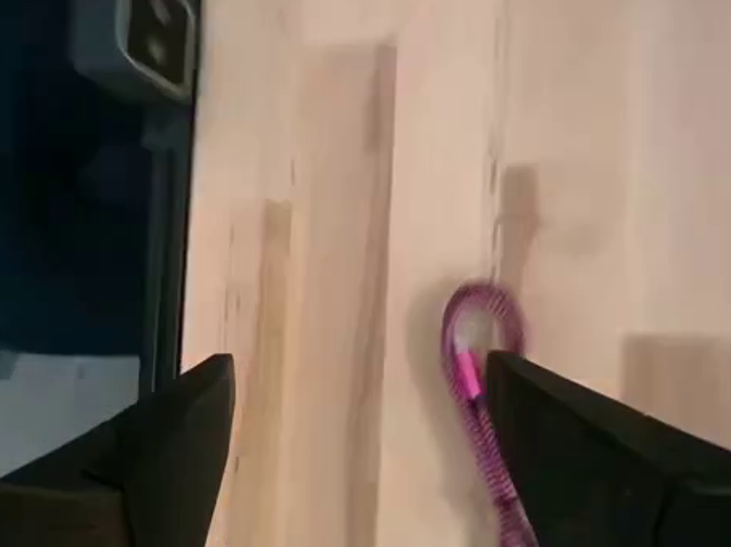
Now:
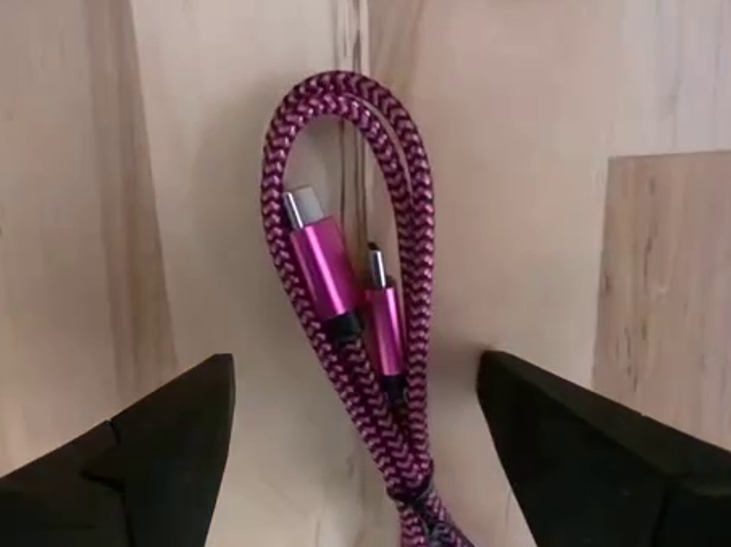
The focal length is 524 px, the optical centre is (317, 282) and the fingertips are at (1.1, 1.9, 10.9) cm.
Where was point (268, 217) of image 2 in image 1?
[444, 344]
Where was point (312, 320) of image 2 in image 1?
[460, 397]
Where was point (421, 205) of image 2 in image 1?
[521, 348]
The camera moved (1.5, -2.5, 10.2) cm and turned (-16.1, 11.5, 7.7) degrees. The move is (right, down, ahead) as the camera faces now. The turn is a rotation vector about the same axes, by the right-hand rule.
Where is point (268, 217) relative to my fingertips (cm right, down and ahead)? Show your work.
Match in image 1: (444, 344)
Lens distortion: small
Without the rotation = (444, 344) rotated by (16.1, -11.5, -7.7) degrees = (334, 186)
Shift in x = 334 - 268 = 66 px
Pixels from centre = 334 - 317 = 17 px
Depth = (focal length * move right - pixels from centre * move ahead) / shift = (524 * 1.5 - 17 * 10.2) / 66 = (786 - 173.4) / 66 = 612.6 / 66 = 9.3 cm
Right of the camera = (x - centre x) * depth / focal length = (268 - 317) * 9.3 / 524 = -0.9 cm
Down from the camera = (y - centre y) * depth / focal length = (217 - 282) * 9.3 / 524 = -1.2 cm
From the fingertips = (right, down, depth) - fingertips = (-0.9, -1.2, 9.3) - (1.1, 1.9, 10.9) = (-2.0, -3.1, -1.6) cm
Between the fingers? no
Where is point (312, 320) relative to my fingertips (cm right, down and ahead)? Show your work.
Match in image 1: (460, 397)
Lens distortion: small
Without the rotation = (460, 397) rotated by (16.1, -11.5, -7.7) degrees = (353, 234)
Shift in y = 234 - 320 = -86 px
Pixels from centre = 234 - 282 = -48 px
Depth = (focal length * move down - pixels from centre * move ahead) / shift = (524 * (-2.5) - (-48) * 10.2) / (-86) = (-1310 - (-489.6)) / (-86) = -820.4 / (-86) = 9.5 cm
Right of the camera = (x - centre x) * depth / focal length = (312 - 317) * 9.5 / 524 = -0.1 cm
Down from the camera = (y - centre y) * depth / focal length = (320 - 282) * 9.5 / 524 = 0.7 cm
From the fingertips = (right, down, depth) - fingertips = (-0.1, 0.7, 9.5) - (1.1, 1.9, 10.9) = (-1.2, -1.2, -1.4) cm
Between the fingers? maybe
